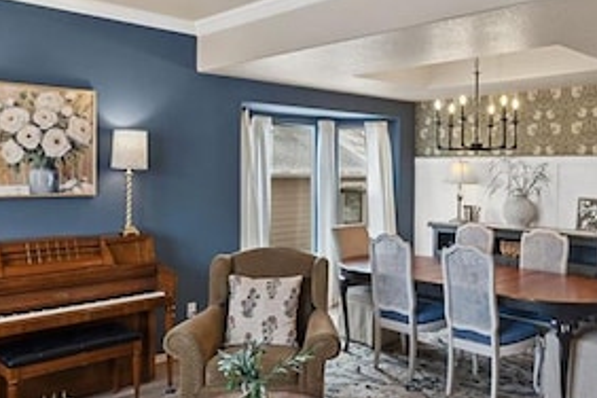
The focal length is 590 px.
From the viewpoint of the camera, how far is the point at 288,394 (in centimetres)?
279

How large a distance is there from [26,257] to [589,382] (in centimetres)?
356

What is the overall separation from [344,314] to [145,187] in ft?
6.70

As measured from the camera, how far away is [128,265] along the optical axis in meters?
4.00

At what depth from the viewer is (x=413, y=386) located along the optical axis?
13.8ft

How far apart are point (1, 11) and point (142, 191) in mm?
1509

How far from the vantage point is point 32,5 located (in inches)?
157

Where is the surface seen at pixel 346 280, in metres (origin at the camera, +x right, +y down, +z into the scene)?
(0.43, 0.71, 5.12)

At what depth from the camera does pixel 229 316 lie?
3.70m

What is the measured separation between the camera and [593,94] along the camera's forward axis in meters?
5.58

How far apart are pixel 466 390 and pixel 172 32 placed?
3466 mm

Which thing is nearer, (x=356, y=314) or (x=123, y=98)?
(x=123, y=98)

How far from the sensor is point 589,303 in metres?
3.52

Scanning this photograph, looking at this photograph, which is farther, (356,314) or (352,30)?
(356,314)

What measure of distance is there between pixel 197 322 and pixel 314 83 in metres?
2.92

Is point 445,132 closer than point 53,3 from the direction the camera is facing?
No

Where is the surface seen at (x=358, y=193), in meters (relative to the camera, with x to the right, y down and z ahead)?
(0.74, -0.07, 7.02)

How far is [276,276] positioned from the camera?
3.90 m

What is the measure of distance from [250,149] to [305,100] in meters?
0.77

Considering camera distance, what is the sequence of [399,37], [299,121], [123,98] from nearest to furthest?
[399,37] < [123,98] < [299,121]

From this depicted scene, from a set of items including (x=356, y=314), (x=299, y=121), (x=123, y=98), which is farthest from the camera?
(x=299, y=121)

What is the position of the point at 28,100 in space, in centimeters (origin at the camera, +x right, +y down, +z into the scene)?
(-174, -64, 391)

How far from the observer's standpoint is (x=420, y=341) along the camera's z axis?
5239 mm
